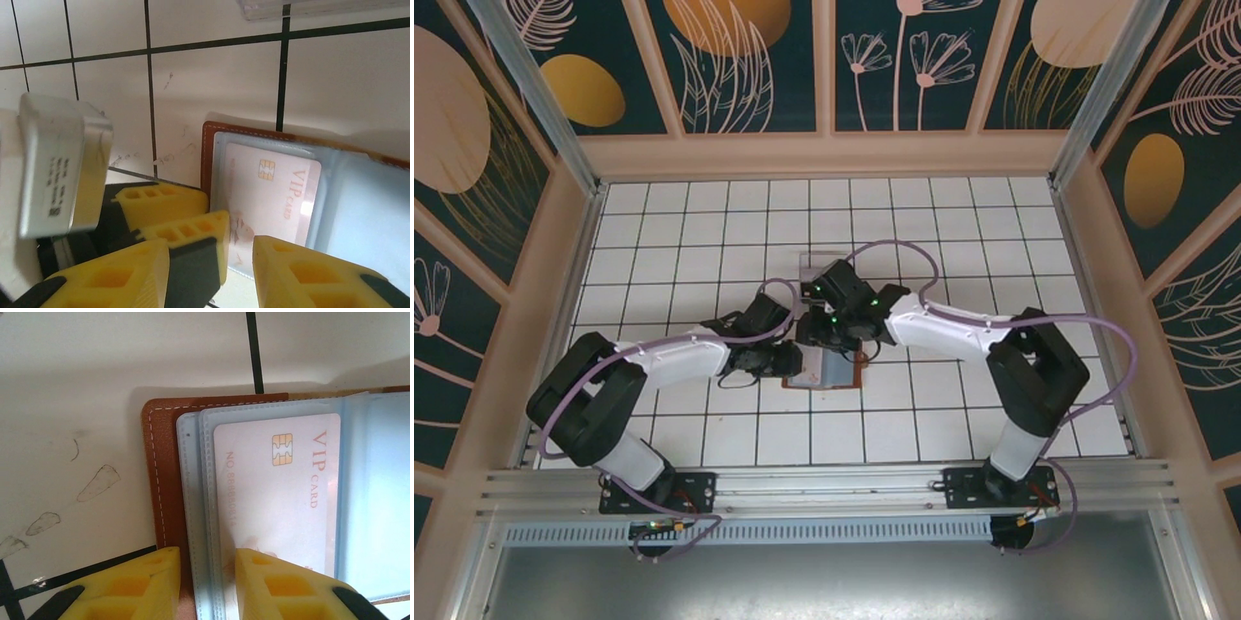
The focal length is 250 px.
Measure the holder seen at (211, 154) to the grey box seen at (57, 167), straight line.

10.8 cm

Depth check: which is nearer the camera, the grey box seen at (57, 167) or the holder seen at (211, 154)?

the grey box

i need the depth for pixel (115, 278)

7.2 cm

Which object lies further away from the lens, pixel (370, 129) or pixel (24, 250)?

pixel (370, 129)

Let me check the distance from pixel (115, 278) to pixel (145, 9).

17.7 cm

